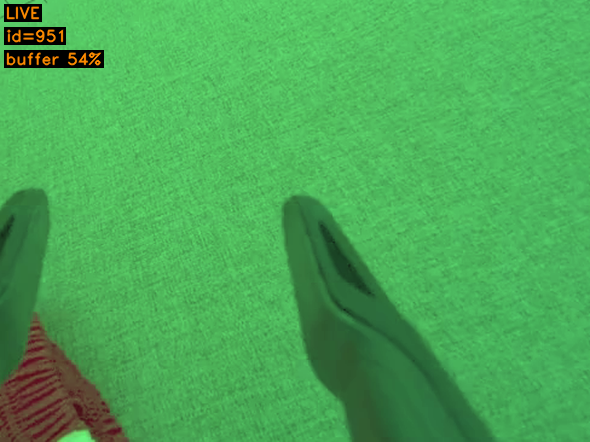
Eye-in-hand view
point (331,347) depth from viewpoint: 0.09 m
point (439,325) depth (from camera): 0.18 m
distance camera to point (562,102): 0.21 m
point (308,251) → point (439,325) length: 0.09 m
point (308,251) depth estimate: 0.10 m
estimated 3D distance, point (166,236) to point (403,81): 0.10 m
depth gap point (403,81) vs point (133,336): 0.04 m
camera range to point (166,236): 0.21 m
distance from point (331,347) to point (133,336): 0.12 m
